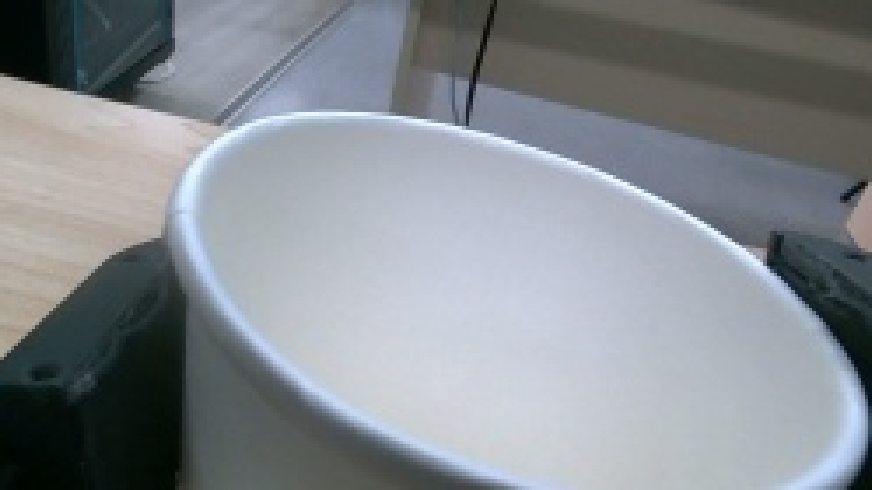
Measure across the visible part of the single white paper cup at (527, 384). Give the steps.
Physical span ≈ 6.5 cm
Endpoints: (183, 384), (859, 384)
Span in pixels = 859 - 183 = 676 px
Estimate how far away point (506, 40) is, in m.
1.31
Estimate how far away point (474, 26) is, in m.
1.30
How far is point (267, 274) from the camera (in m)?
0.09
